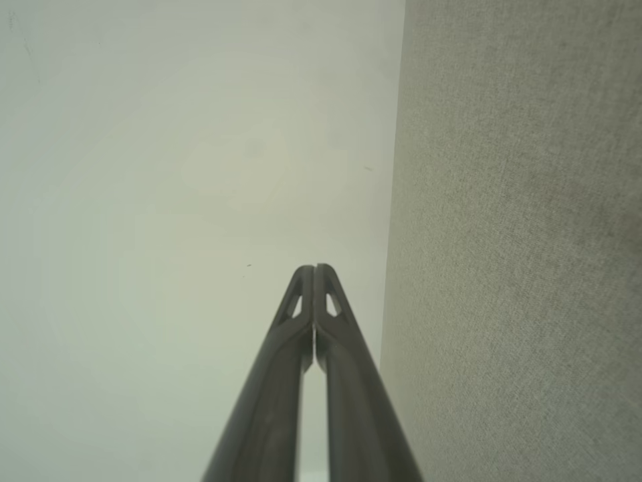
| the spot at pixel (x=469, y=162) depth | 0.23 m |
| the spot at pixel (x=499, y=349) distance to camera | 0.19 m |
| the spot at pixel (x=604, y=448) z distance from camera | 0.13 m |
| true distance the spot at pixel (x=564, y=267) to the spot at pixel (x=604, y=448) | 0.08 m |
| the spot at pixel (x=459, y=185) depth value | 0.25 m |
